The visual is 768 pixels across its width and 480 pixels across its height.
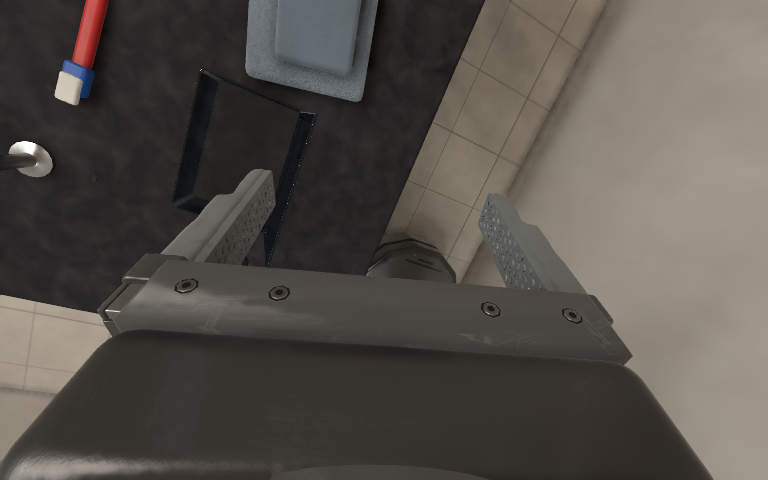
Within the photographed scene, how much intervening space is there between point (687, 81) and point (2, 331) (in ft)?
9.594

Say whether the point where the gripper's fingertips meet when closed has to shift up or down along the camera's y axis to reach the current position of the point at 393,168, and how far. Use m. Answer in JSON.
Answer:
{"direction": "up", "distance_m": 0.154}

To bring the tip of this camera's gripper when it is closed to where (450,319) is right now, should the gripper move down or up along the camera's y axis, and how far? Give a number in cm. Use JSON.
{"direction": "down", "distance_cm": 4.0}

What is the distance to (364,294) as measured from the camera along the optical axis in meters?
0.073

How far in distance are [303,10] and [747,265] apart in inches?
45.70

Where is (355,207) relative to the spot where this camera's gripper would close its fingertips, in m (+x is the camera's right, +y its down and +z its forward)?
(-0.070, -0.060, 0.603)

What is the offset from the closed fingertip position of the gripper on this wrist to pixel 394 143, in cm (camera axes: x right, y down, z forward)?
(2.7, -21.0, 57.0)

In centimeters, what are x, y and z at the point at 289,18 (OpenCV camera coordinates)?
(-17.6, -41.2, 56.7)

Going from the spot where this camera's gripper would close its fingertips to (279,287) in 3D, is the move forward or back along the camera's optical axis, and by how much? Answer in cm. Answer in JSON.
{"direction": "back", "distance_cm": 9.1}

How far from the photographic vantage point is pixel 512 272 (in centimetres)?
12.5

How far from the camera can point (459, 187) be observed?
1612mm

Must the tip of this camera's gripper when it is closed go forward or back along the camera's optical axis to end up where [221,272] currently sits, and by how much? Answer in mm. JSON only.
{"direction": "back", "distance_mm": 88}

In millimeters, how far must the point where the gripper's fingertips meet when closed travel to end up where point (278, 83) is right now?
596

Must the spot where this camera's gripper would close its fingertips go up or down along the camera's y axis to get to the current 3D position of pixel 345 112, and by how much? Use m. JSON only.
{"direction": "up", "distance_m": 0.266}

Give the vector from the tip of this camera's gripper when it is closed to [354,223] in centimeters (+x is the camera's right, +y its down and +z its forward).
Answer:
(-7.4, -2.0, 61.6)

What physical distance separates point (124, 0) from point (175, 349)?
0.798m

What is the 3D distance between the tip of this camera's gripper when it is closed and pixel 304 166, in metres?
0.594

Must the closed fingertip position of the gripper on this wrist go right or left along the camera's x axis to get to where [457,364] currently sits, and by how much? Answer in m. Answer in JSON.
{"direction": "right", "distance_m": 0.016}

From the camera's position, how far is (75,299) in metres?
0.703

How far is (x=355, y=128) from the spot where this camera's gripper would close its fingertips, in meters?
0.593
